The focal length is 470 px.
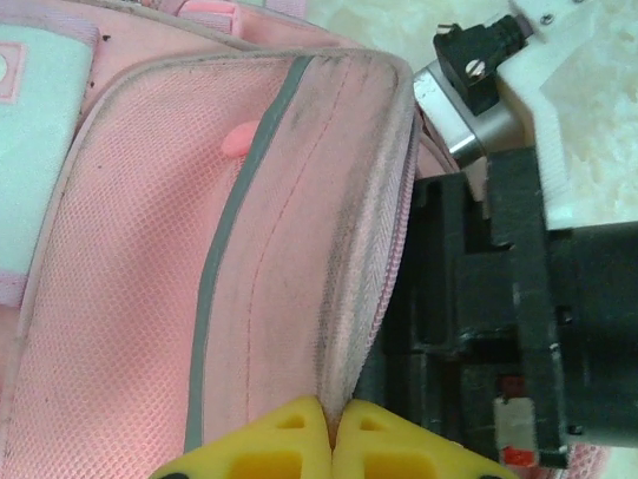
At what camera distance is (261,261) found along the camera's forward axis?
126 millimetres

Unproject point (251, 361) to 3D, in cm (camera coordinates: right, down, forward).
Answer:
(-1.7, 3.1, 11.6)

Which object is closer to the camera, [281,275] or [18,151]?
[281,275]

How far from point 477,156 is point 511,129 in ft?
0.040

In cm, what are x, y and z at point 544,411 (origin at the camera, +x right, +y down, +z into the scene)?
(4.2, 3.2, 8.5)

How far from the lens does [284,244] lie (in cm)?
12.2

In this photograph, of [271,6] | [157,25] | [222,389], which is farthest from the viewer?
[271,6]

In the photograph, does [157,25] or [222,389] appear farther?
[157,25]

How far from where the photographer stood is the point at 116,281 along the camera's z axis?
16.3 centimetres

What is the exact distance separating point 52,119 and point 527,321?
7.47 inches

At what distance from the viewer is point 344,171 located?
117mm

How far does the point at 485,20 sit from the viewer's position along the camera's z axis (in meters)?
0.328

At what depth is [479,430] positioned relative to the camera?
4.11 inches

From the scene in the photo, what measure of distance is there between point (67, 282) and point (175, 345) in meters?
0.048

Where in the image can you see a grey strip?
[234, 201]

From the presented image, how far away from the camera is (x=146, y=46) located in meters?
0.206

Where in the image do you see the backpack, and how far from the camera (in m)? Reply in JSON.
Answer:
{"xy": [171, 276], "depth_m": 0.165}

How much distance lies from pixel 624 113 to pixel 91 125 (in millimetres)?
339

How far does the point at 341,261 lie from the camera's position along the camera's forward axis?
104 mm
